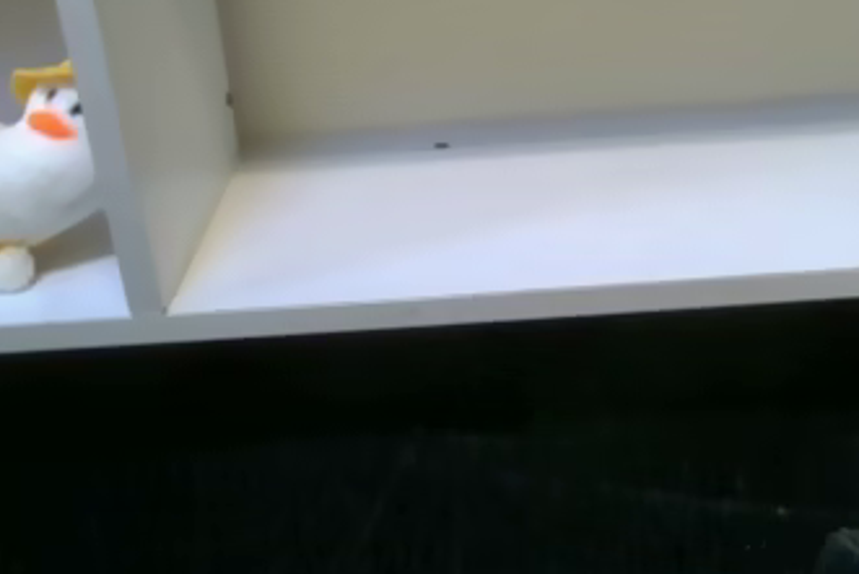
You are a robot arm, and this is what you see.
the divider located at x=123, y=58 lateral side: Left.
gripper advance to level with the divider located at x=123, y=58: 216 millimeters.
